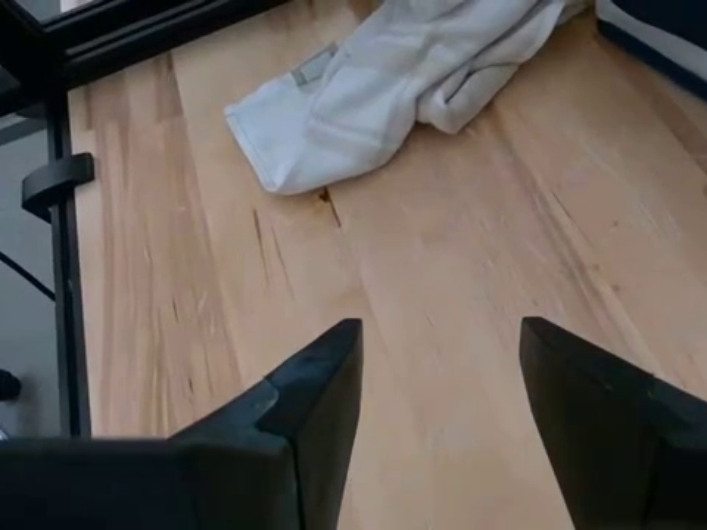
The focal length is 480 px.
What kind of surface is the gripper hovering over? A light wooden tabletop
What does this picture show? It shows a close view of a wooden work surface with a crumpled whitish cloth on it, seen from behind a pair of dark gripper fingers.
Report the distance the towel at x=388, y=74 lies ahead of the fingertips along the gripper's heading. 24.3 cm
Is the towel at x=388, y=74 leftward or rightward of the gripper? left
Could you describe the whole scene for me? Two dark gripper fingers reach in from the bottom of the view over a light wooden surface. A crumpled, pale cloth lies near the top, with part of a dark blue and grey item in the upper right corner. Along the left side there is a black frame, with a grey floor visible beyond it.
